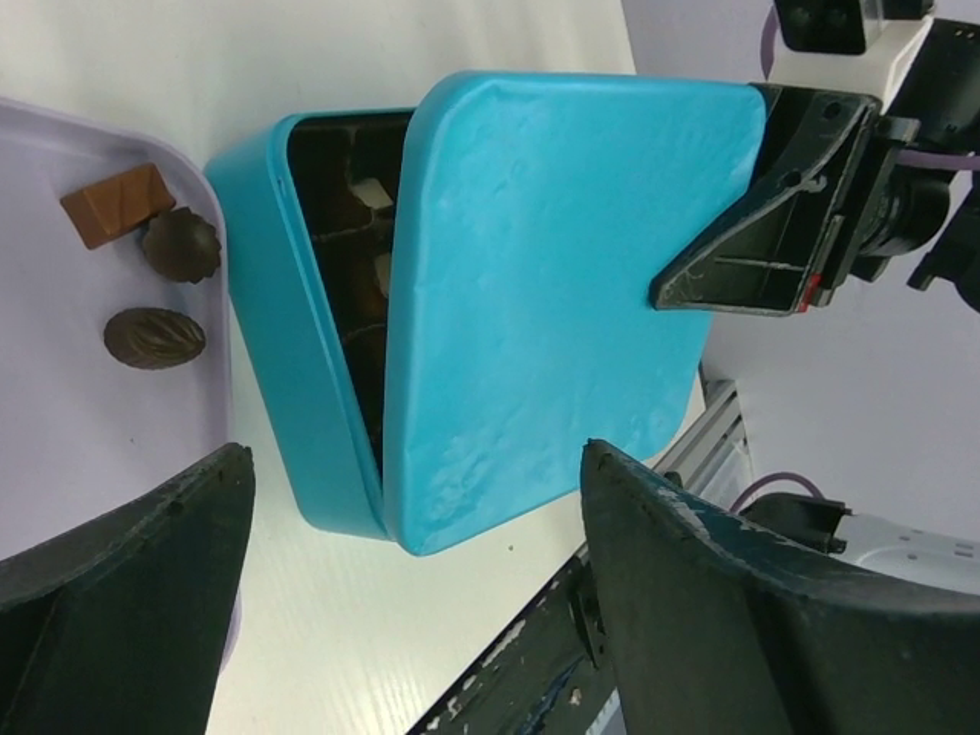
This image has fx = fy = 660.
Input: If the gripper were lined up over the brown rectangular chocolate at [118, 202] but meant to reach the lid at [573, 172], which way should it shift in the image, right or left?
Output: Right.
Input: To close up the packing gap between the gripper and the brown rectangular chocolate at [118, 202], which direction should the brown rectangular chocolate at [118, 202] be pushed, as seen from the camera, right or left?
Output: Right.
